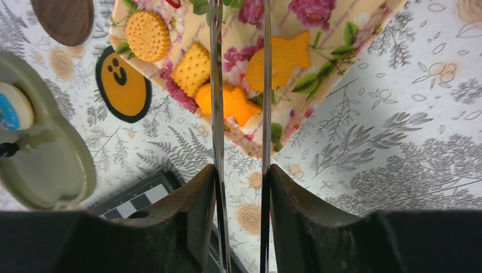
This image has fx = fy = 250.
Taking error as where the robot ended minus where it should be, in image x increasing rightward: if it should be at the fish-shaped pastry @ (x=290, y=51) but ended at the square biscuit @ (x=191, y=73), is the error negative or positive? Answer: negative
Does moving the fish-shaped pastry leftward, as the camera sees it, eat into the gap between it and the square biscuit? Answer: yes
